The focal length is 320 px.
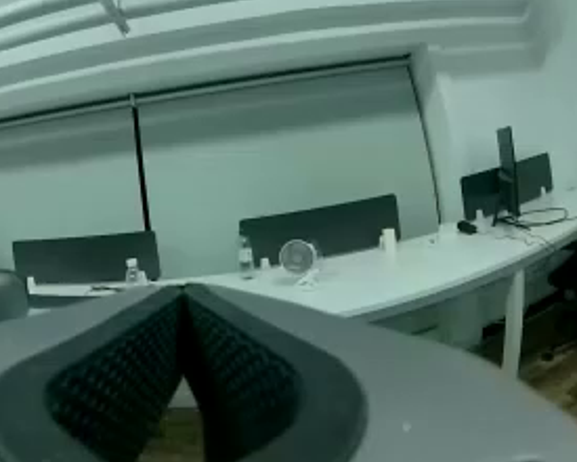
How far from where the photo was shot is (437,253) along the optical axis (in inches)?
56.16

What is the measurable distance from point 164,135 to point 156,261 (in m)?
0.72

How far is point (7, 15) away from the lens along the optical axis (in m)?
0.75

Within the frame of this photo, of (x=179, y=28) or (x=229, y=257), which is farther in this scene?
(x=229, y=257)

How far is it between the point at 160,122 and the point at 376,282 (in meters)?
1.36

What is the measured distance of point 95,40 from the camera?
3.962ft

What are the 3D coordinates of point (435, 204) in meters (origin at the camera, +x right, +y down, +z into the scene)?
(0.906, -0.127, 2.000)

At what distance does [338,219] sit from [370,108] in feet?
2.45

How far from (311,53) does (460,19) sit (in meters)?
1.08

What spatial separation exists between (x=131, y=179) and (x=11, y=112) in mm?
901

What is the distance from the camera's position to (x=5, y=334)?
5.5cm

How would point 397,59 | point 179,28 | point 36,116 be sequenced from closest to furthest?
point 179,28 < point 36,116 < point 397,59

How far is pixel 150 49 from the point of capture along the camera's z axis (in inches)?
54.43

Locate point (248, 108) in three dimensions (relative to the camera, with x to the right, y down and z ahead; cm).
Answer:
(-20.7, -69.2, 171.4)

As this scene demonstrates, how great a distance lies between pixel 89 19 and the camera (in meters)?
0.98

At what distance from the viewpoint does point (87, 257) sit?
1.39 meters

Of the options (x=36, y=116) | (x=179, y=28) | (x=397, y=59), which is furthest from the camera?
(x=397, y=59)

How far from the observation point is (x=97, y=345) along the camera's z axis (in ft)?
0.21

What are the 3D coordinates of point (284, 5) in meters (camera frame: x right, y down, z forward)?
(0.039, -1.138, 1.383)

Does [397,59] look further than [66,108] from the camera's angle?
Yes

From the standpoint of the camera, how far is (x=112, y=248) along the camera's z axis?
140.9 cm

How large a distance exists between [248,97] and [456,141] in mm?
1217
